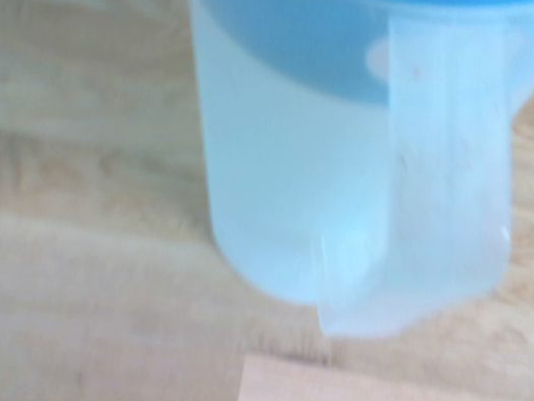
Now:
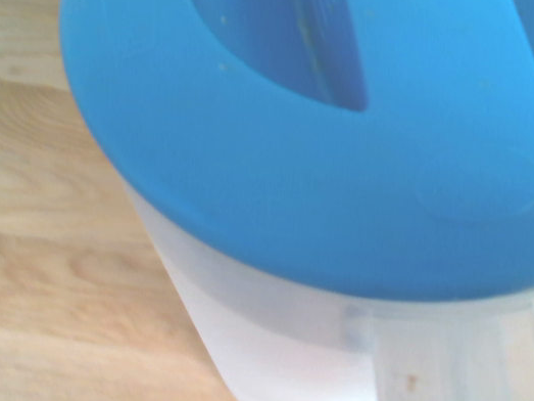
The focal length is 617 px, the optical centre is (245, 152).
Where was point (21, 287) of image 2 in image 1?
[56, 185]
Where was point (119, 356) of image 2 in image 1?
[147, 245]
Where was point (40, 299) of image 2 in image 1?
[73, 195]
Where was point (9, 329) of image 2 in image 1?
[45, 221]
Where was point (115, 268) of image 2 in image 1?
[142, 169]
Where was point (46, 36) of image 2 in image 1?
out of view
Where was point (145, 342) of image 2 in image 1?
[170, 234]
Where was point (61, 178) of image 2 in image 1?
[90, 89]
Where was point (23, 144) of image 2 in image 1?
[54, 57]
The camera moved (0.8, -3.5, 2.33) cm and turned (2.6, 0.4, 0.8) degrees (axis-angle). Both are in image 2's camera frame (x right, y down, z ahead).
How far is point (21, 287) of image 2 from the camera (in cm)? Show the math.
Match in image 1: (56, 185)
Lens distortion: small
Corrected for the turn = (56, 185) rotated by (-2.6, -0.4, -0.8) degrees = (51, 216)
Shift in y = 216 − 287 = -71 px
Pixels from centre = 216 − 152 = 64 px
Depth = (focal length × move down − pixels from centre × move ahead) ÷ shift = (617 × (-3.5) − 64 × 2.33) ÷ (-71) = (-2159.5 − 149.12) ÷ (-71) = -2308.62 ÷ (-71) = 32.5 cm
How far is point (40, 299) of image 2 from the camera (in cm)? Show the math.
Match in image 1: (73, 195)
Lens distortion: small
Corrected for the turn = (73, 195) rotated by (-2.6, -0.4, -0.8) degrees = (68, 226)
Shift in y = 226 − 299 = -73 px
Pixels from centre = 226 − 152 = 74 px
Depth = (focal length × move down − pixels from centre × move ahead) ÷ shift = (617 × (-3.5) − 74 × 2.33) ÷ (-73) = (-2159.5 − 172.42) ÷ (-73) = -2331.92 ÷ (-73) = 31.9 cm
